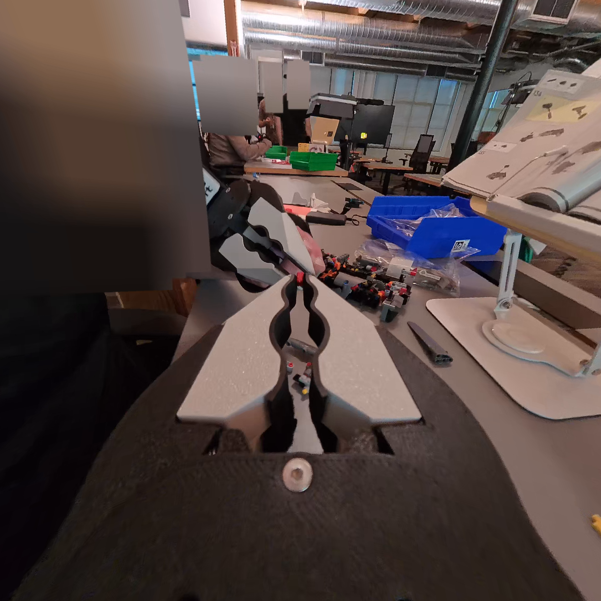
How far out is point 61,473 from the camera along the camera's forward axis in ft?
0.70

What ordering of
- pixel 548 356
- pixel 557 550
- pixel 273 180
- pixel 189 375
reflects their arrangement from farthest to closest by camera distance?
pixel 273 180, pixel 548 356, pixel 557 550, pixel 189 375

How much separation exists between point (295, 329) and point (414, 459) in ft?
1.02

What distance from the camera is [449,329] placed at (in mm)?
379

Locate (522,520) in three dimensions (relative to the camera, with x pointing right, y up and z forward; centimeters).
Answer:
(4.1, -4.1, 4.7)

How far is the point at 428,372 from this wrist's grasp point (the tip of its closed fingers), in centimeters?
9.3

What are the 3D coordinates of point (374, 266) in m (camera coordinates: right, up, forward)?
(0.136, 0.062, 0.464)

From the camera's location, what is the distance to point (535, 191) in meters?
0.28

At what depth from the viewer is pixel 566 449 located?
24.0 centimetres

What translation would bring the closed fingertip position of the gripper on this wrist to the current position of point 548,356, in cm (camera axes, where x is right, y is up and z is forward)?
(32.8, -8.9, 18.1)

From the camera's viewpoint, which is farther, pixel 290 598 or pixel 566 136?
pixel 566 136

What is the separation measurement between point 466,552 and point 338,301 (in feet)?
0.26

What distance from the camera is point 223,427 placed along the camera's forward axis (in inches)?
2.46

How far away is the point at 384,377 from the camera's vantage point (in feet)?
0.24

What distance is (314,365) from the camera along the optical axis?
78 millimetres

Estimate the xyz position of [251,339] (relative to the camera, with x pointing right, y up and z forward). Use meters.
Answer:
(-0.017, -0.013, 0.087)

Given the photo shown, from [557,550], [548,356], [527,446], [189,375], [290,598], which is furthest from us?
[548,356]

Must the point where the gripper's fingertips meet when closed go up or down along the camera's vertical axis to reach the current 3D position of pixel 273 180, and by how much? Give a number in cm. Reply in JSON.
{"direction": "up", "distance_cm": 70.9}

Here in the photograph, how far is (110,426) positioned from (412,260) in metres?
0.55

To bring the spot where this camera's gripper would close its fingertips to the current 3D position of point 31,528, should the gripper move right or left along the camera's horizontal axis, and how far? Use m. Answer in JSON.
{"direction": "left", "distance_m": 0.206}

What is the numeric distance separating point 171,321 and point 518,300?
0.71m

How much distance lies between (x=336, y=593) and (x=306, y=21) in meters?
7.09

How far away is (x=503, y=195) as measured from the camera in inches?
12.92

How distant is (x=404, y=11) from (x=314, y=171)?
3.94m

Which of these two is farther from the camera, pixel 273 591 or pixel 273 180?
pixel 273 180

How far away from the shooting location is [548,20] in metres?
3.66

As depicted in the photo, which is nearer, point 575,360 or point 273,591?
point 273,591
